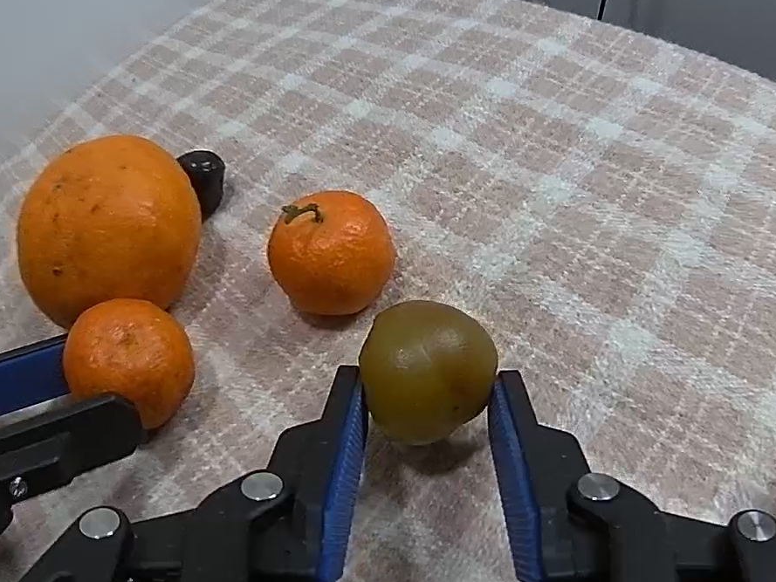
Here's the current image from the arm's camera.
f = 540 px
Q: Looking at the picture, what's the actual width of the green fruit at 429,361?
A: Around 30 millimetres.
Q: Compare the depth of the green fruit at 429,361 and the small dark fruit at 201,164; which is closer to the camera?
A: The green fruit.
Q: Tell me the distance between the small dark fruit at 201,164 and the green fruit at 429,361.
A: Around 138 millimetres.
